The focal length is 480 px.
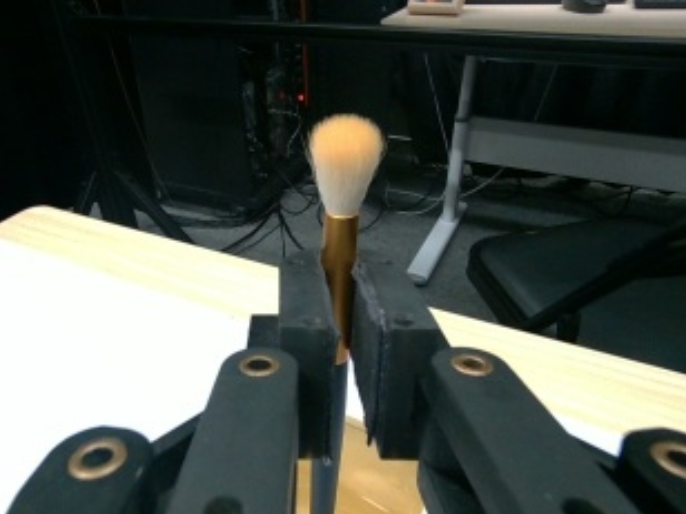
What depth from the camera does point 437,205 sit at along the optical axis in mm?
1857

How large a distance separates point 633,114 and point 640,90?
0.07m

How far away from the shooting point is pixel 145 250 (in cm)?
53.0

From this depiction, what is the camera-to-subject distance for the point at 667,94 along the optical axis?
1.40 m

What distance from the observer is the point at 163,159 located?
1604mm

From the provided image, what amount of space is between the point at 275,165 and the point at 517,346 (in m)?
1.59

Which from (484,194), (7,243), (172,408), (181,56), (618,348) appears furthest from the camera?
(484,194)

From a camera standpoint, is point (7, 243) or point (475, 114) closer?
point (7, 243)

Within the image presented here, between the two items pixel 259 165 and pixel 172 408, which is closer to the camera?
pixel 172 408

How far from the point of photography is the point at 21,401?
32.9 cm

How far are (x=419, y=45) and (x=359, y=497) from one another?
0.87 metres

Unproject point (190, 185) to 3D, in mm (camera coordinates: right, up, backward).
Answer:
(-541, 253, -1667)

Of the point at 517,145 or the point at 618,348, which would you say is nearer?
the point at 618,348

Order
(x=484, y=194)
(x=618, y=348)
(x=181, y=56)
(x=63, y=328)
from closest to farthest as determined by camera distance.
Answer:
1. (x=63, y=328)
2. (x=618, y=348)
3. (x=181, y=56)
4. (x=484, y=194)

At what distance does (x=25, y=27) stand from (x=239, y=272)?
50.47 inches

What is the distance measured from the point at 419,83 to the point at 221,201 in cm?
83.2

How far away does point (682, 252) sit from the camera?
1.586 ft

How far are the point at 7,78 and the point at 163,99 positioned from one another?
431 millimetres

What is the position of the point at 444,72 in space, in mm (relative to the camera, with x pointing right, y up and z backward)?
(344, 637, -1712)

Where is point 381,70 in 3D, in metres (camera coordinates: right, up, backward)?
(0.140, 0.695, -1.821)

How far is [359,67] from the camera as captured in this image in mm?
1855

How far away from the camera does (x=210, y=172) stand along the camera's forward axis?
1634mm

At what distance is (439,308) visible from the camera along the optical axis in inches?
54.45
